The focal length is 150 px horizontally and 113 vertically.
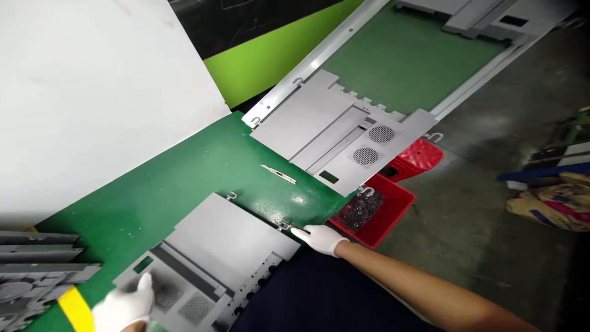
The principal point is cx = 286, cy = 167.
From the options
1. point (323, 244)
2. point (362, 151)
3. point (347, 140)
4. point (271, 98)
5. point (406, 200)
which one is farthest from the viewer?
point (406, 200)

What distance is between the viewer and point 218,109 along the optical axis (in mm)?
641

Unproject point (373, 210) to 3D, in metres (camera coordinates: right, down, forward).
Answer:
(0.750, 0.495, 1.263)

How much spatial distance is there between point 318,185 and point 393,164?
788 millimetres

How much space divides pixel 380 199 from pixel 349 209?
1.046ft

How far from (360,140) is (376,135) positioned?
0.144ft

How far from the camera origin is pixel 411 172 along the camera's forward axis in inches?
38.89

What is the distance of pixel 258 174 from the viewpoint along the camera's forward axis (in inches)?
22.94

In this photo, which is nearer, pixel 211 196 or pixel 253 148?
pixel 211 196

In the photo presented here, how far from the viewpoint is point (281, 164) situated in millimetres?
598

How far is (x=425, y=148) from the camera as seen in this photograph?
0.984m

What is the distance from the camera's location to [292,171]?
59.0 cm

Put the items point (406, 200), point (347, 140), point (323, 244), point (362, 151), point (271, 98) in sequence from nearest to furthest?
point (323, 244), point (362, 151), point (347, 140), point (271, 98), point (406, 200)

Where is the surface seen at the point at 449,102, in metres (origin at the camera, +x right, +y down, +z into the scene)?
(0.456, -0.238, 0.410)

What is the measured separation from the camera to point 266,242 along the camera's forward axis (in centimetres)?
44.3

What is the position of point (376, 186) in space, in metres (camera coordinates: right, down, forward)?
(0.892, 0.259, 1.447)

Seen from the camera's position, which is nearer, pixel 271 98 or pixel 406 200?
pixel 271 98

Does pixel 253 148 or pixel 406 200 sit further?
pixel 406 200

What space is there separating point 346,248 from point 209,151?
0.641 meters

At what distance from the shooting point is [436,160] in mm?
969

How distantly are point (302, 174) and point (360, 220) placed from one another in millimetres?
1035

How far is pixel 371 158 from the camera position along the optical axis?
1.342 feet

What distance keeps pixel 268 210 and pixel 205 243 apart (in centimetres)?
22.5
